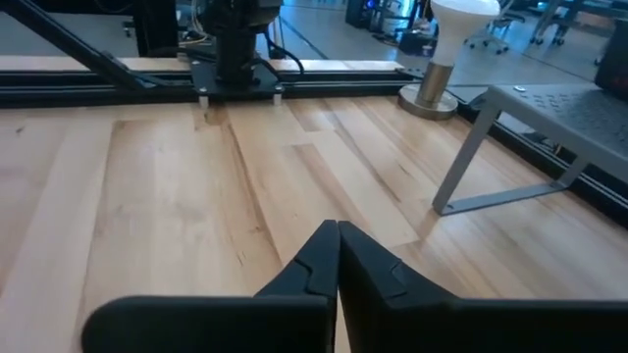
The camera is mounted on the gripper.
Work out how far the point at (x=402, y=277) is from the camera's viewpoint.
2.6 in.
Estimate how far from the lens the point at (x=32, y=244) is.
9.4 in.
How far away does the wooden table seen at (x=168, y=196) sit from the point where this was shot?
11.8 in.
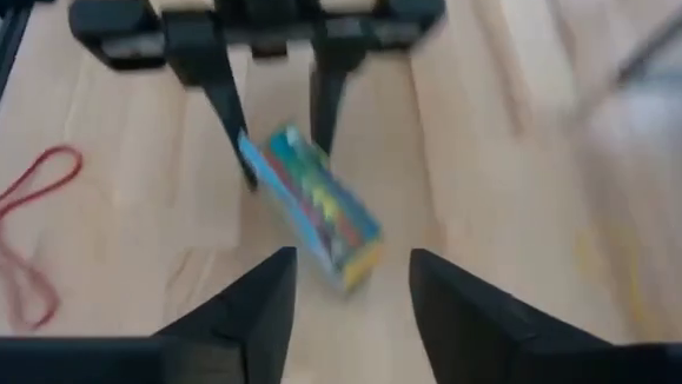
Work out how far the point at (x=608, y=245) is from the camera's viewpoint.
10.7 in.
Estimate how far from the lens the point at (x=517, y=174) is.
11.4 in.
How far away does the point at (x=388, y=123) sit from the point where this was shot?
11.9 in.
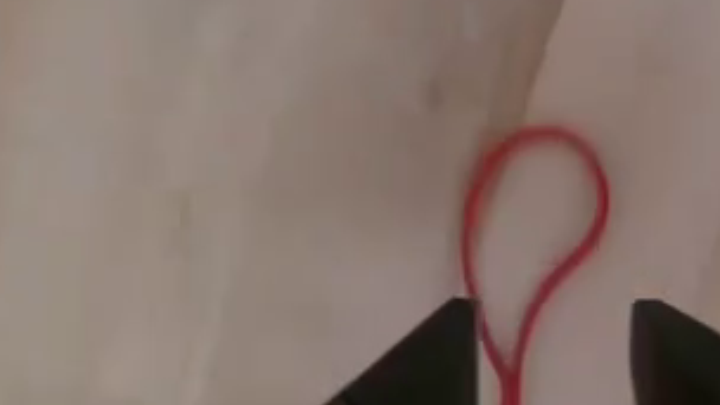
Work out how far the point at (x=403, y=399) is from the camera's viewpoint.
3.0 in.
Estimate how far from the lens the point at (x=129, y=103) is.
6.1 in.
How far away does the point at (x=247, y=114) sit from the point where this was shot?
6.0 in.
